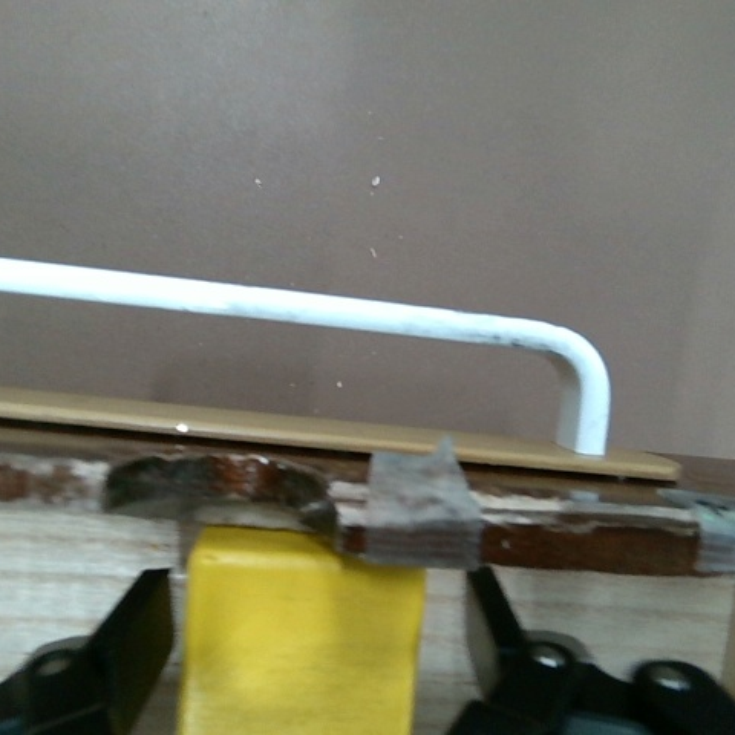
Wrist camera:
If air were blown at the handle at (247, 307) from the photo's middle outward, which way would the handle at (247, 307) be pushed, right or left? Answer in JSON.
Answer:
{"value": "left"}
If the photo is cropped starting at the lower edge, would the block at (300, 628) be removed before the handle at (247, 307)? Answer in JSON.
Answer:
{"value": "yes"}
